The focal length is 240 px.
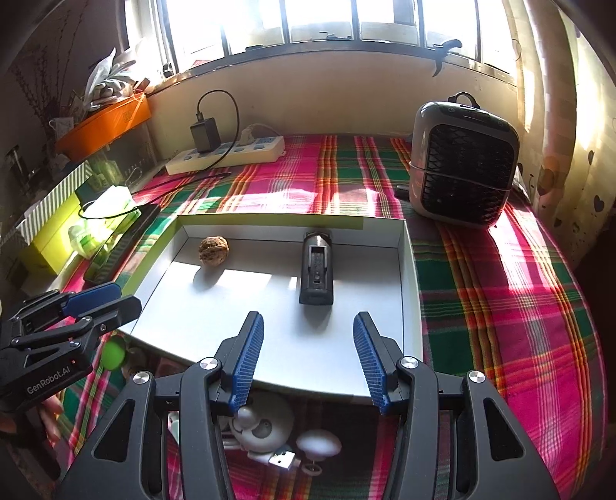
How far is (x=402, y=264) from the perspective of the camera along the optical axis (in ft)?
0.64

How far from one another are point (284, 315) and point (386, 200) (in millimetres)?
186

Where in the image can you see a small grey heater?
(464, 162)

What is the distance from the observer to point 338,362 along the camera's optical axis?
0.15 m

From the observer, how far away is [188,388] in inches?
2.43

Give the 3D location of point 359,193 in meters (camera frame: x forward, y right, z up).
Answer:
(0.288, 0.068, 0.081)

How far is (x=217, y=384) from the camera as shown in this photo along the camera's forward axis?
0.231 feet

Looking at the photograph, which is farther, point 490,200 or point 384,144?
point 384,144

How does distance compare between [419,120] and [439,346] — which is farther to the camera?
[419,120]

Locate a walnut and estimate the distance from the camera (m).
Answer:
(214, 249), 0.209 m

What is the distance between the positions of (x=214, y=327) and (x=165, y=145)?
57.7cm

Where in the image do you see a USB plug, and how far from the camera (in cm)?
[282, 459], 9.6 cm

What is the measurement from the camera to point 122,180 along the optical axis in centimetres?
40.9

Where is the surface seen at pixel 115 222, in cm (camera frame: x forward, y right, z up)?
(29.4, -31.6, 5.8)

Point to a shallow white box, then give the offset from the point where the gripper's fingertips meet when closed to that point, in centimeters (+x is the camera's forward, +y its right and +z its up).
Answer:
(231, 319), offset (5.4, -6.3, -1.5)

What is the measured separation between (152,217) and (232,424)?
0.31 metres

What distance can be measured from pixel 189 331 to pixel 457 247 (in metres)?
0.27

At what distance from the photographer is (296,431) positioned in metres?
0.11

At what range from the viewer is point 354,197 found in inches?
11.23

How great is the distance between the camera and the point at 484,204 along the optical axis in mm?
190

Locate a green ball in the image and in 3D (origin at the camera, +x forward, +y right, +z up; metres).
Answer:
(114, 355), at (0.131, -0.155, -0.079)

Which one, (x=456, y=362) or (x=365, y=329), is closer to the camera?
(x=365, y=329)
